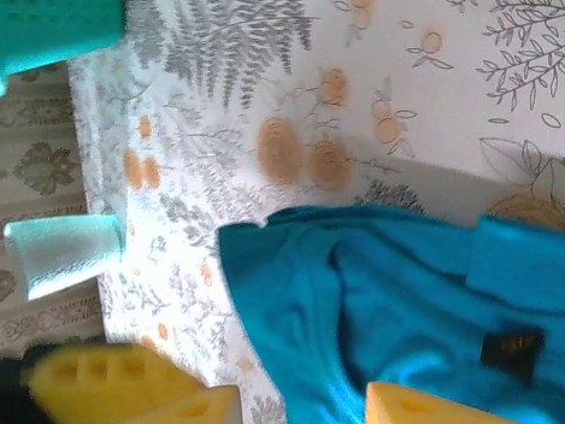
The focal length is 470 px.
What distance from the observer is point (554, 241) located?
0.14 m

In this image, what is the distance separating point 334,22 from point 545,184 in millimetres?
122

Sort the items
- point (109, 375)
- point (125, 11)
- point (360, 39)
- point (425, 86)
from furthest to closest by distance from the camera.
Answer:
point (125, 11), point (360, 39), point (425, 86), point (109, 375)

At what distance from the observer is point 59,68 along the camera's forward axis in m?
0.59

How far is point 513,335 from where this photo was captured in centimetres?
15.2

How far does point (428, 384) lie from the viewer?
0.17 m

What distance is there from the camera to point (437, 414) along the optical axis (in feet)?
0.24

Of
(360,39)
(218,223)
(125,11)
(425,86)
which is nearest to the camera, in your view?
(425,86)

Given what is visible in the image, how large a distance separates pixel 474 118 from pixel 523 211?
0.133ft

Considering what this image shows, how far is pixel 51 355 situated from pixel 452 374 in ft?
0.49

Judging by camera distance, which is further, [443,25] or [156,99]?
[156,99]

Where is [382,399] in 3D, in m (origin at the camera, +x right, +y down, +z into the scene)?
(0.017, 0.032, 0.080)

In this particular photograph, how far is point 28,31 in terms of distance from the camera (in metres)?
0.33

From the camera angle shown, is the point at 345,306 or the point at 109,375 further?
the point at 345,306

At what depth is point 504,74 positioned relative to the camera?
0.557ft

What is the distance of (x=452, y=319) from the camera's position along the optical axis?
0.17 m

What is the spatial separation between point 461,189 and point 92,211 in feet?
1.55

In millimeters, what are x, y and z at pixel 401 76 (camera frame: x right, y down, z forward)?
(52, -59, 203)

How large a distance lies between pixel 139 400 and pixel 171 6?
26.8 centimetres

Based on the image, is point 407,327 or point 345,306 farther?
point 345,306

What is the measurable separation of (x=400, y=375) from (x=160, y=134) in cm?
27.9

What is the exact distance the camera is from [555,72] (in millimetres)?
157

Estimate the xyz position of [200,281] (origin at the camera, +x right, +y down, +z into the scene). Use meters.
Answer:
(-0.067, 0.057, 0.385)
